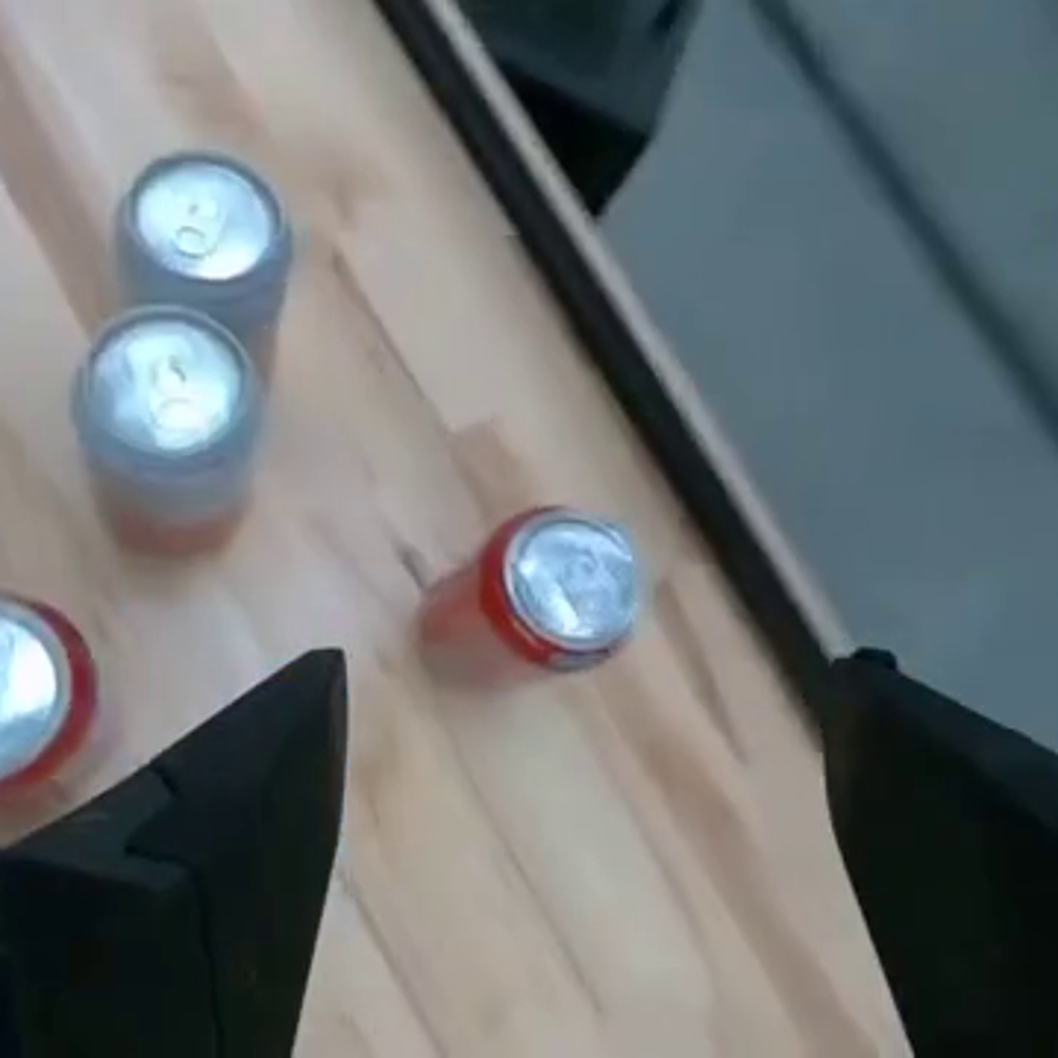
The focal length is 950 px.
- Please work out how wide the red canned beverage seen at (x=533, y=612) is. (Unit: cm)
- 6.0 centimetres
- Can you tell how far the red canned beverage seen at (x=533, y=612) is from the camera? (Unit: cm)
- 34.4 centimetres
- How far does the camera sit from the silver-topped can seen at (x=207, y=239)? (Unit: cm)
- 34.1 centimetres
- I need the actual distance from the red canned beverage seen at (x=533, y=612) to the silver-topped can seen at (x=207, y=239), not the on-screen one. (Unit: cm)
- 17.9 centimetres
